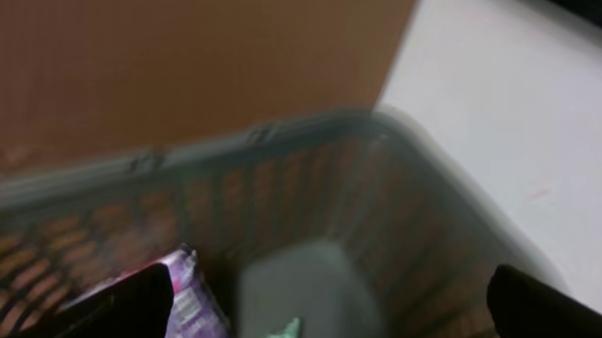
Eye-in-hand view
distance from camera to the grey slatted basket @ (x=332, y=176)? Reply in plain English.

Somewhere near 44.0 cm.

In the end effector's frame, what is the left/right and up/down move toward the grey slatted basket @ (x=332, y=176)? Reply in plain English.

It's 0.4 cm to the right and 13.4 cm down in the gripper's frame.

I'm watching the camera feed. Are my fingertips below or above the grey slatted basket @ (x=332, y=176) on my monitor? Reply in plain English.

The fingertips appear below the grey slatted basket @ (x=332, y=176) in the shot.

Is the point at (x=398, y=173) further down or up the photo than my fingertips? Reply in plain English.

The point at (x=398, y=173) is further up in the photo.

